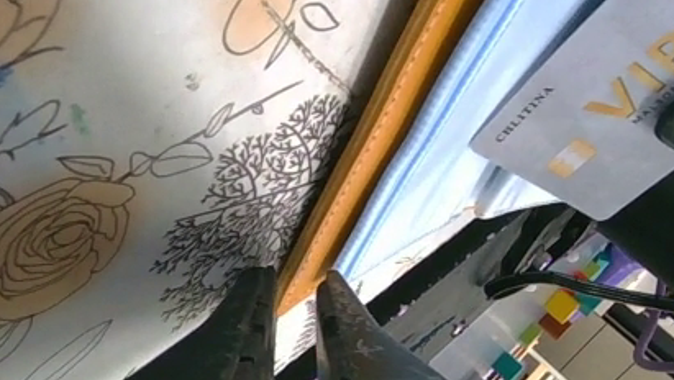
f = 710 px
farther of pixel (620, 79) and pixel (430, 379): pixel (620, 79)
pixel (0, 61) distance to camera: 6.8 cm
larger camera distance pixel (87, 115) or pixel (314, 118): pixel (314, 118)
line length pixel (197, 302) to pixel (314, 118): 4.4 cm
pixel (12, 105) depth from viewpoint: 7.2 cm
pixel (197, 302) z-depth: 13.6 cm
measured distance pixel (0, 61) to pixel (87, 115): 1.5 cm
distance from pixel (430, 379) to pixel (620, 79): 11.0 cm
